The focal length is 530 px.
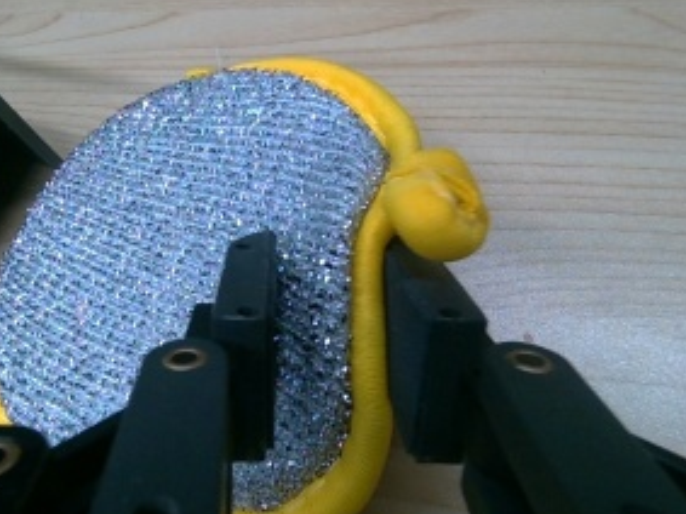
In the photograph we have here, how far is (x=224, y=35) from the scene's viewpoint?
19.1 cm

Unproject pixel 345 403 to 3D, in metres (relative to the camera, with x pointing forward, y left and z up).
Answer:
(0.087, 0.000, -0.024)

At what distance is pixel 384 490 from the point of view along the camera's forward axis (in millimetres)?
112

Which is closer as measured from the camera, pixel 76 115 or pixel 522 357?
pixel 522 357

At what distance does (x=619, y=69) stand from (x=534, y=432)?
0.411 ft

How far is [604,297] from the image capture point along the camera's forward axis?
0.123 m

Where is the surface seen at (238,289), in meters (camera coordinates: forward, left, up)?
(0.076, 0.016, -0.005)

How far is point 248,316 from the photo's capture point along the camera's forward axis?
0.235 ft

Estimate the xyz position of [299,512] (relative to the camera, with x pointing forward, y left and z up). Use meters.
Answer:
(0.091, 0.008, -0.045)

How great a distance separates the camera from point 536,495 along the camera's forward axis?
0.057 metres

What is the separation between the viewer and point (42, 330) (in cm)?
10.6

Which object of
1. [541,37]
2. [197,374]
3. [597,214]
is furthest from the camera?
[541,37]

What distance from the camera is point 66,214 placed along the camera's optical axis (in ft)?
0.350

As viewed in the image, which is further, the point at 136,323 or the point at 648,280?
the point at 648,280

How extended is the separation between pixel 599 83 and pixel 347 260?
100mm

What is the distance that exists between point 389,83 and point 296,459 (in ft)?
0.387

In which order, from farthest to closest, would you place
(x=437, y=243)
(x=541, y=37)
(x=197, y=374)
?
1. (x=541, y=37)
2. (x=437, y=243)
3. (x=197, y=374)

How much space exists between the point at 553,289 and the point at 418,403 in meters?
0.062

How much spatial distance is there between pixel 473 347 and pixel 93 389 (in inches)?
2.54

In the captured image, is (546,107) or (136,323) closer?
(136,323)

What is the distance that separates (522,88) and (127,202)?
111 mm

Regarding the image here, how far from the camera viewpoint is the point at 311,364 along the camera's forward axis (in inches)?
3.46

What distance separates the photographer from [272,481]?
0.090 meters
